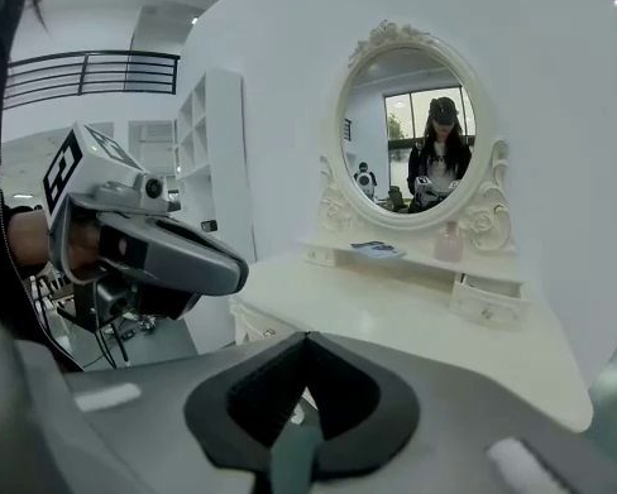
<question>Depth to the spot at (329, 212), please. (Unit: cm)</question>
<answer>Somewhere near 75.1 centimeters.</answer>
<question>The bottle at pixel (449, 243) is how far from the camera? (Unit: cm)</question>
<answer>The depth is 42.9 centimeters.</answer>
<question>Quick one: depth of the spot at (266, 209)? (Unit: cm)</question>
<answer>It's about 113.9 centimeters away.</answer>
<question>distance from the spot at (283, 206) to the bottle at pixel (449, 243)? (Unit: cm)</question>
<answer>Estimated: 79.0 centimeters.</answer>
<question>Estimate the distance that separates the spot at (329, 212) and the spot at (199, 188). (Unit: cm)</question>
<answer>Just about 142.9 centimeters.</answer>
<question>Which lies at the greater depth: the spot at (347, 164) or the spot at (199, 188)?</question>
<answer>The spot at (199, 188) is the farther one.</answer>
